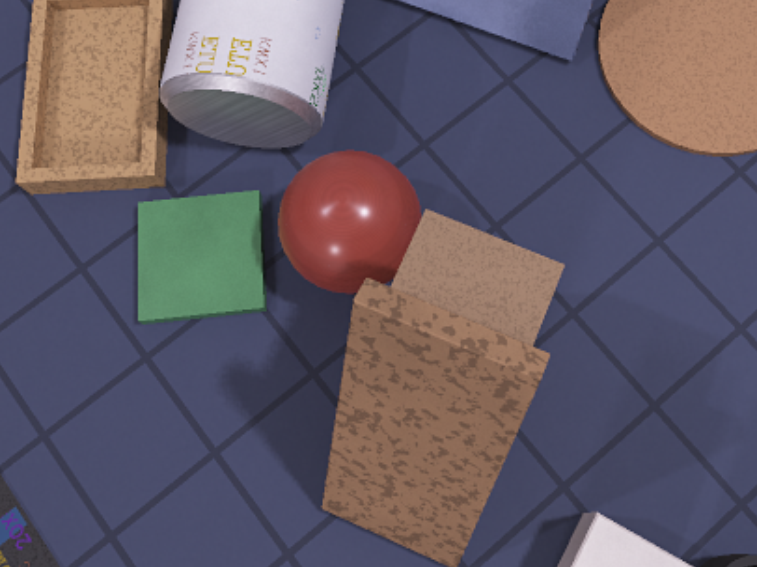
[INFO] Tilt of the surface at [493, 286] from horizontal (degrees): 0
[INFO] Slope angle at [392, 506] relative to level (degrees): 64
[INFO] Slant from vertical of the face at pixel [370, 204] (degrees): 69
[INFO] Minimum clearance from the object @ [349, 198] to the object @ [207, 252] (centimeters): 1.7
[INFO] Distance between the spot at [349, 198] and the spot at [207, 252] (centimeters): 8.2
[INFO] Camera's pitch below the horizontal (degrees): 76
